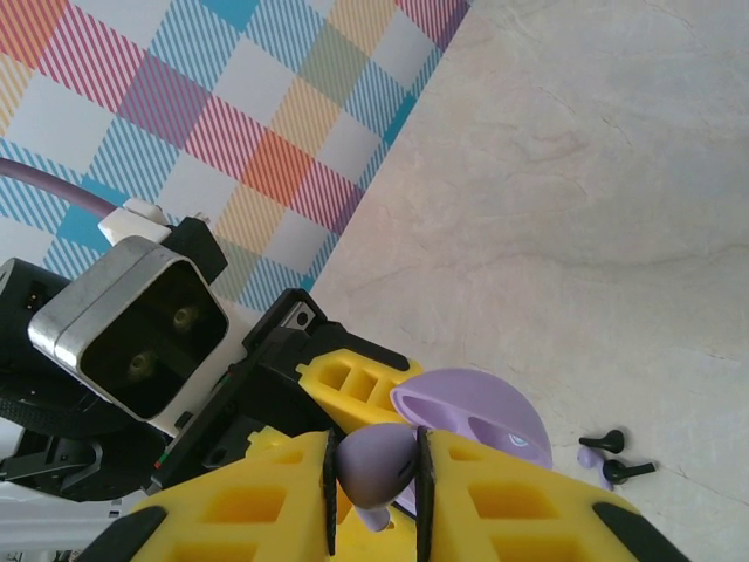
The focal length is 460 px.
Prompt: Consider two claims. First: the lavender earbud at <376, 459> is farther from the lens than the black earbud at <612, 441>. Second: the black earbud at <612, 441> is farther from the lens than the lavender earbud at <376, 459>. Which one is wrong, the second claim or the first claim?
A. the second claim B. the first claim
Response: B

Prompt: Compared with the lavender earbud at <376, 459>, which side edge of the frame is the black earbud at <612, 441> closer to, left or right?
A. left B. right
Response: B

Prompt: In pixel coordinates, is x of the black earbud at <612, 441> minus x of the lavender earbud at <376, 459> positive or negative?
A. negative B. positive
Response: B

Prompt: Would a depth camera at this viewpoint give the black earbud at <612, 441> a greater depth reading than the lavender earbud at <376, 459>?
A. no B. yes
Response: B

